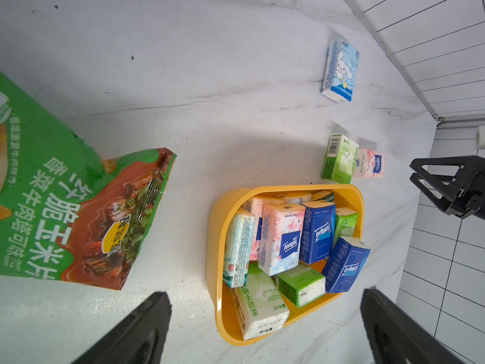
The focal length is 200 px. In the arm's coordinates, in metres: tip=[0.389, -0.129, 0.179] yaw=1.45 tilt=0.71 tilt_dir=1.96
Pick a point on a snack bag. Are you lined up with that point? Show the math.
Snack bag: pixel (53, 189)
Spot straight below the gripper: (172, 214)
Error right in the image ≈ -0.079 m
Error up in the image ≈ 0.043 m
Image right, in the arm's axes = (cos(yaw), sin(yaw)) = (cos(1.45), sin(1.45)) = (0.121, 0.993)
Image up, in the arm's axes = (-sin(yaw), cos(yaw)) = (-0.993, 0.121)
Move = error right × image right + error up × image up = -0.079 × (0.121, 0.993) + 0.043 × (-0.993, 0.121) = (-0.052, -0.073) m
New position = tip + move = (0.389, -0.129) + (-0.052, -0.073) = (0.337, -0.202) m
Length of the move = √((-0.052)² + (-0.073)²) = 0.090 m
Lined up (within 0.02 m)? 0.090 ≥ 0.02, so no
